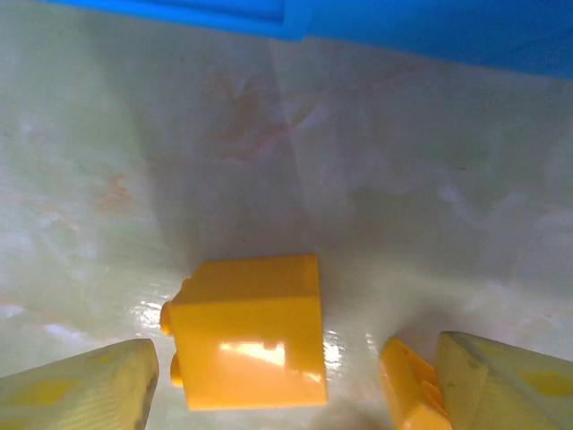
| closer one (the table at [448, 224], the loose yellow brick at [246, 331]) | loose yellow brick |
| closer one (the spot at [59, 285], the spot at [532, 103]) | spot at [532, 103] |
| closer one (the spot at [527, 362], the spot at [200, 128]) | spot at [527, 362] |
| sensor-to-spot at [524, 319] distance (m) | 0.117 |
| range the loose yellow brick at [246, 331] to the table at [448, 224] (m) | 0.071 |
| the spot at [440, 161] camera range (m) | 0.107 |
| distance camera to the spot at [108, 141] (m) | 0.111 |
